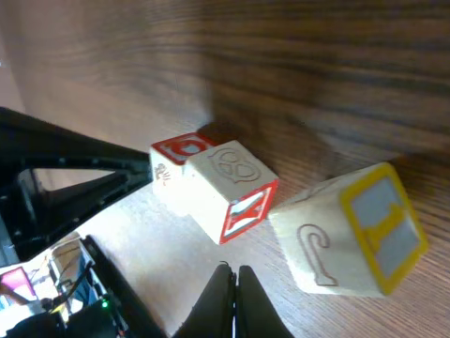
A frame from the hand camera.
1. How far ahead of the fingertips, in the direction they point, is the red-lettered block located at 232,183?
0.041 metres.
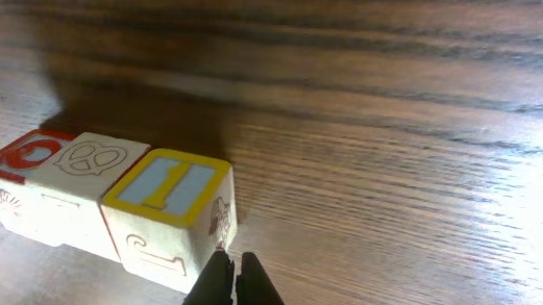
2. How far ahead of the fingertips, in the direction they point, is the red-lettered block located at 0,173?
0.029 metres.
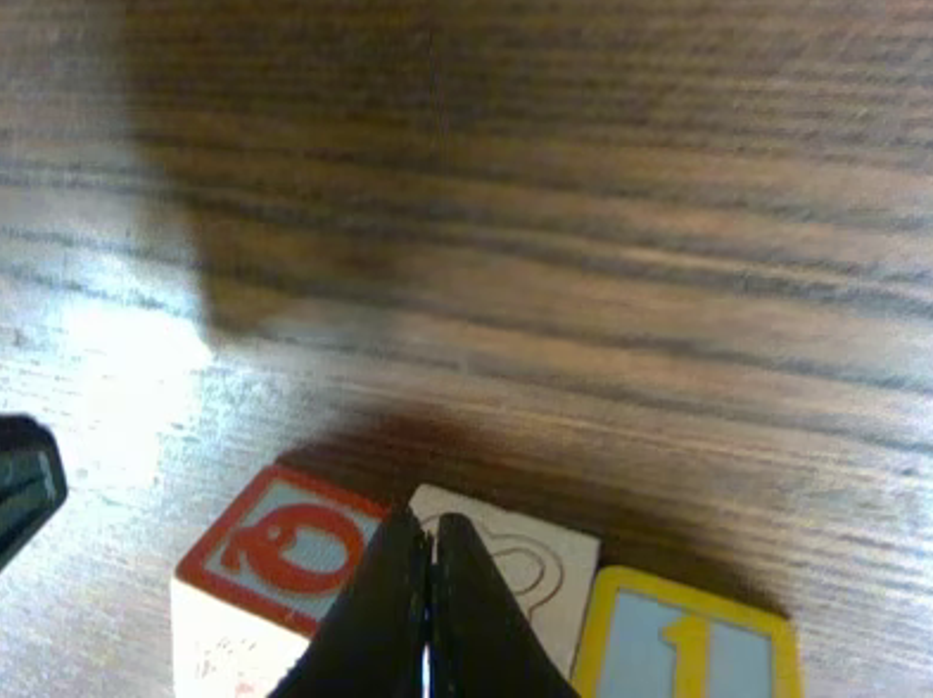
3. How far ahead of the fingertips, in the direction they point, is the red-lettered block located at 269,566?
0.019 metres.
